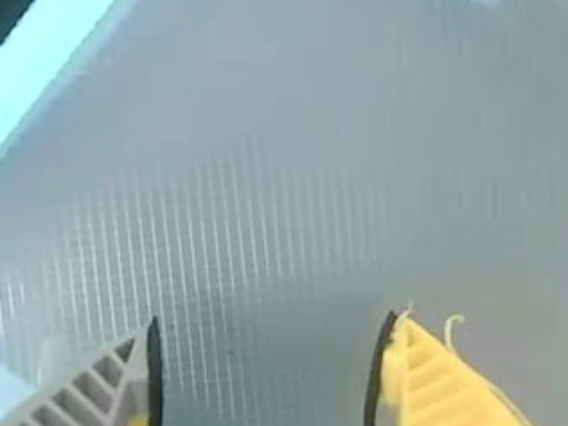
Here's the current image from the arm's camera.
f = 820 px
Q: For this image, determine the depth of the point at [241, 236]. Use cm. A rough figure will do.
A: approx. 15 centimetres
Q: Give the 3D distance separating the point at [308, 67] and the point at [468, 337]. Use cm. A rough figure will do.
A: approx. 6 centimetres
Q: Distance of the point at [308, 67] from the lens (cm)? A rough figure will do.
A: approx. 16 centimetres
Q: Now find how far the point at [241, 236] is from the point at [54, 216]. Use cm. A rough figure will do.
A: approx. 4 centimetres
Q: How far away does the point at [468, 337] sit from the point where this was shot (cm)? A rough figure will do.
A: approx. 16 centimetres
